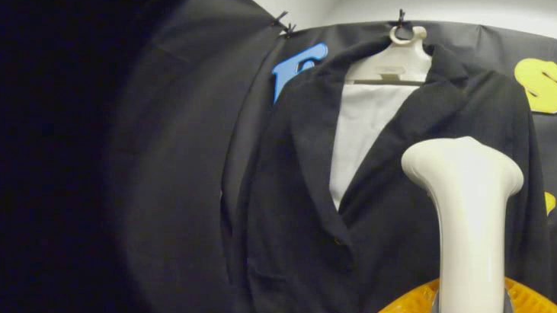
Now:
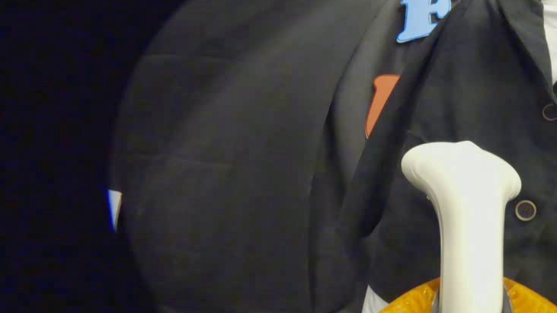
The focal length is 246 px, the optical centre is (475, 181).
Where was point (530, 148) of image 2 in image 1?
[325, 275]
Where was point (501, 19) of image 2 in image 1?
[293, 122]
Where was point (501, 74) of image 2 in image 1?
[291, 196]
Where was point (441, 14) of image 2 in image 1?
hidden
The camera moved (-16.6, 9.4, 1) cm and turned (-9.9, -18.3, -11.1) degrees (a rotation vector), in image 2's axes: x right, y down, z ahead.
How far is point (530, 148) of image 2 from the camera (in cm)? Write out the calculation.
Match in image 1: (325, 275)
Lens distortion: too large to triangulate
Depth by eye ≈ 26.7 cm
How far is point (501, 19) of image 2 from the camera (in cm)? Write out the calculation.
Match in image 1: (293, 122)
Lens distortion: too large to triangulate
Depth by eye ≈ 27.6 cm
